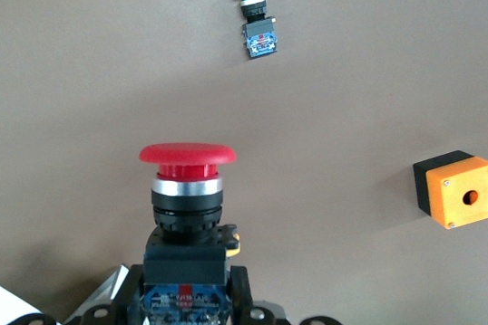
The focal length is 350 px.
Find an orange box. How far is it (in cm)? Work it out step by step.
Location: (457, 195)
Edges: (449, 153), (467, 223)
Size in pixels = sqrt((467 - 449)^2 + (223 - 153)^2) = 72 px
True size: about 9.9 cm
Depth = focal length * true size / size in pixels = 350 * 9.9 / 72 = 48.1 cm
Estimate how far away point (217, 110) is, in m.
0.470
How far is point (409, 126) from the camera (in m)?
0.488
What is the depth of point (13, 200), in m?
0.498
